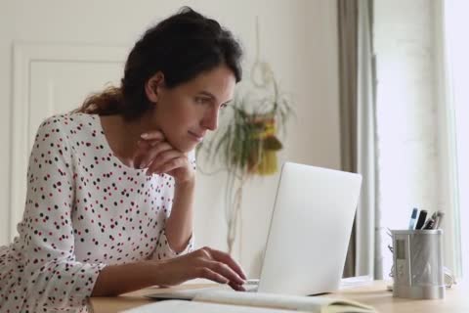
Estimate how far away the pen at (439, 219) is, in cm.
133.6
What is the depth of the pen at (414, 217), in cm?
135.6
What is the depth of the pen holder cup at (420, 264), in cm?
129.0
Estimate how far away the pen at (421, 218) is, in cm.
132.5
